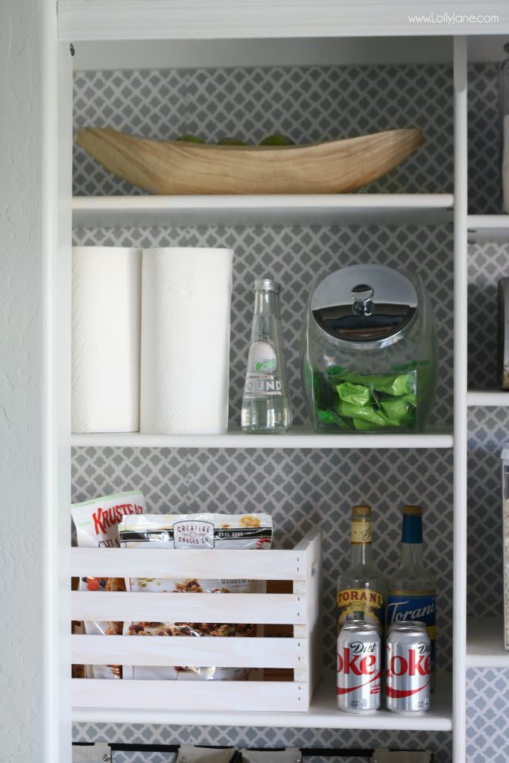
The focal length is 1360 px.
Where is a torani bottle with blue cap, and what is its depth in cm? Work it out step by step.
Pixel: (413, 582)
Endpoints: (407, 506), (431, 685)
Span in the image = √((431 − 407)² + (685 − 506)²) = 181 px
True span ≈ 27.7 cm
Distance from the camera = focal length × true span ÷ span in the image = 1360 × 27.7 ÷ 181 = 208.1 cm
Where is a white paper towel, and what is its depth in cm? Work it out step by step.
Pixel: (106, 340)
Endpoints: (105, 431), (106, 247)
Span in the image = √((106 − 105)² + (431 − 247)²) = 184 px
True span ≈ 27.6 cm
Distance from the camera = focal length × true span ÷ span in the image = 1360 × 27.6 ÷ 184 = 204.0 cm
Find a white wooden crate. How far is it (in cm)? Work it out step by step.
Pixel: (201, 611)
Endpoints: (73, 636), (318, 623)
Span in the image = √((318 − 73)² + (636 − 623)²) = 245 px
True span ≈ 35.7 cm
Distance from the camera = focal length × true span ÷ span in the image = 1360 × 35.7 ÷ 245 = 198.2 cm
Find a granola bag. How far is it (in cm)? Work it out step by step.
Pixel: (103, 536)
Endpoints: (98, 676), (106, 495)
Span in the image = √((106 − 98)² + (676 − 495)²) = 181 px
True span ≈ 27.8 cm
Distance from the camera = focal length × true span ÷ span in the image = 1360 × 27.8 ÷ 181 = 208.9 cm
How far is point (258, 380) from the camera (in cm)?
202.5
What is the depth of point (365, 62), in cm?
224.4
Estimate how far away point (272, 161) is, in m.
2.00
